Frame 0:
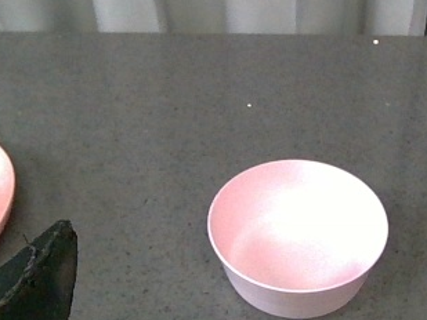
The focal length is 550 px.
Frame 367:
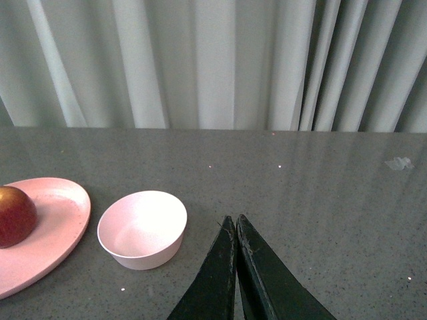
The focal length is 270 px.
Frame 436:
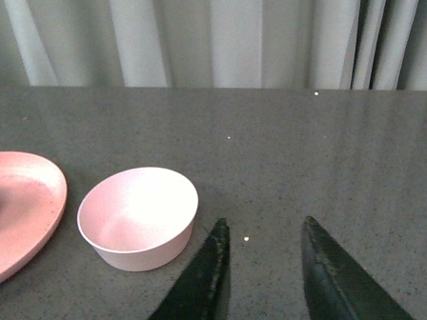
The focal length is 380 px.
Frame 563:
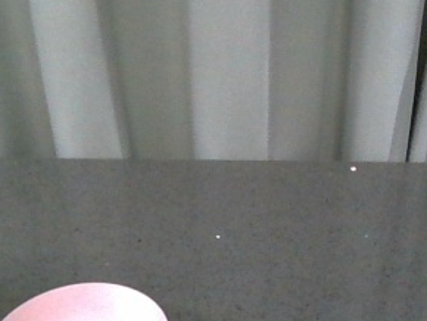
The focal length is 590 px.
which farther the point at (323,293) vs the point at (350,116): the point at (350,116)
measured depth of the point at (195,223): 600 mm
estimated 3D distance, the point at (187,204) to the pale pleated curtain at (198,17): 201 mm
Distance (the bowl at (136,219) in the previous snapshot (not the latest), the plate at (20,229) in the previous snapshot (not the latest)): 126 mm
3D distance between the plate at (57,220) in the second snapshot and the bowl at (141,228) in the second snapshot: 141 mm
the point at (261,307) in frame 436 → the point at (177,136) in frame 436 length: 310 mm
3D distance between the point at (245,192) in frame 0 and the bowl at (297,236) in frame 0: 54 mm
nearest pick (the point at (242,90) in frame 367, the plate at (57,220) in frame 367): the plate at (57,220) in frame 367
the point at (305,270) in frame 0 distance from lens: 400 mm
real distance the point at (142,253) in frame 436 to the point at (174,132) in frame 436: 273 mm
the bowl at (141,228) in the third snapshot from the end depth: 407 mm
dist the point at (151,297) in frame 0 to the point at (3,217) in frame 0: 135 mm
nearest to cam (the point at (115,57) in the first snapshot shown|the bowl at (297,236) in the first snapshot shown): the bowl at (297,236) in the first snapshot shown
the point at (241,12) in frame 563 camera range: 645 mm
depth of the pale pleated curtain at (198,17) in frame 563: 658 mm
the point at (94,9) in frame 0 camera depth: 746 mm
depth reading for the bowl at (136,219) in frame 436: 436 mm
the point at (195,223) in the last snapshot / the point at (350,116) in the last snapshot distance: 234 mm
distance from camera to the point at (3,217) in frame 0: 435 mm
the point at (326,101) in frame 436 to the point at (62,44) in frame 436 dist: 495 mm
